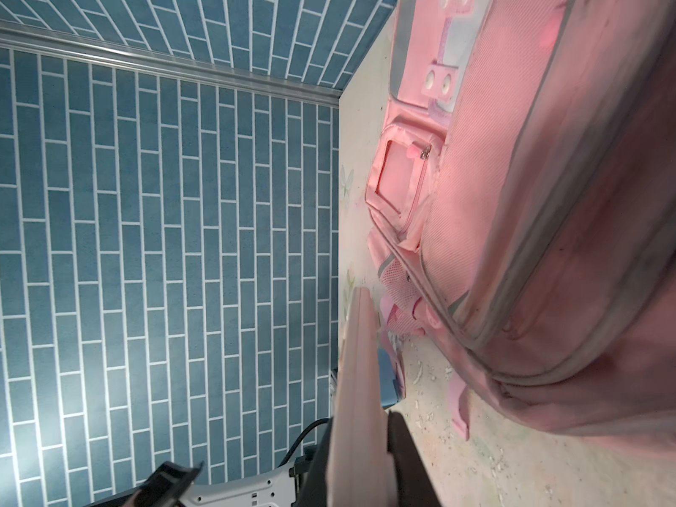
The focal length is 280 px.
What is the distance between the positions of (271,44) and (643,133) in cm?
69.4

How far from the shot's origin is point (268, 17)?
0.556 metres

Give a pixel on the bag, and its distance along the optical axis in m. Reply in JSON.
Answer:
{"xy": [565, 220], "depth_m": 0.123}

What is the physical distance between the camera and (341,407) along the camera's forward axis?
0.073 meters

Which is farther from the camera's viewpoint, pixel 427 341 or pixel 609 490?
pixel 427 341

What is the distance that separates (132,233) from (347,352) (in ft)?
2.575

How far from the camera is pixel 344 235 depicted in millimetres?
727

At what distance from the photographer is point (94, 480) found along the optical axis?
706 mm

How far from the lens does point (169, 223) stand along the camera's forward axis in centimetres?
73.0

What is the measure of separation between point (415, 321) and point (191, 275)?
61.0cm

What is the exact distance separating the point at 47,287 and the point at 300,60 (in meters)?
0.725

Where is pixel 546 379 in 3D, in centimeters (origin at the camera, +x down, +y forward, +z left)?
(6.5, 14.6, -11.6)

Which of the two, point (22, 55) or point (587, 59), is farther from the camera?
point (22, 55)

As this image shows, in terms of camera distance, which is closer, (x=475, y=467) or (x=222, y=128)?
(x=475, y=467)

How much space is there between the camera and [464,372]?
8.81 inches

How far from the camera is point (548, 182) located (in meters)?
0.124

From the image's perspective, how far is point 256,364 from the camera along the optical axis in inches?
31.25

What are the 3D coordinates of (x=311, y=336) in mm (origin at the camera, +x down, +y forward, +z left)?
(229, 832, 73)
